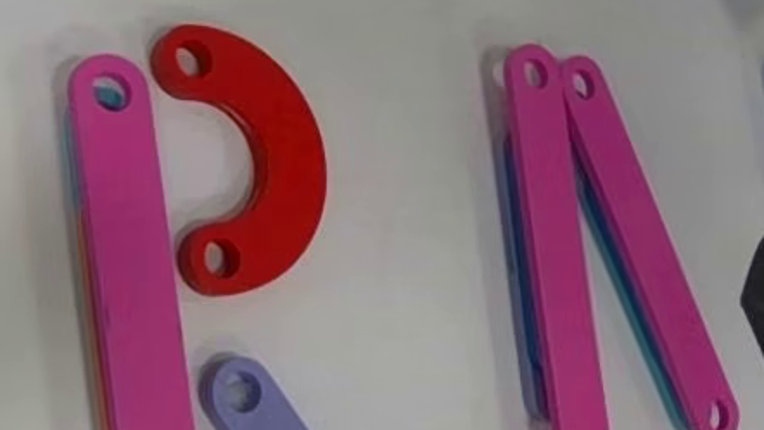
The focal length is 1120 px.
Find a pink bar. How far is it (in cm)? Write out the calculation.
Position in the image: (116, 151)
Edges: (96, 341), (182, 331)
Apparent span = √((182 − 96)² + (341 − 331)²) = 87 px
True span ≈ 2.1 cm
Depth = focal length × true span / apparent span = 1120 × 2.1 / 87 = 27.0 cm
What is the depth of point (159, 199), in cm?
26.5
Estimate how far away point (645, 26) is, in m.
0.376
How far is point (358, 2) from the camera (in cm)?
31.7
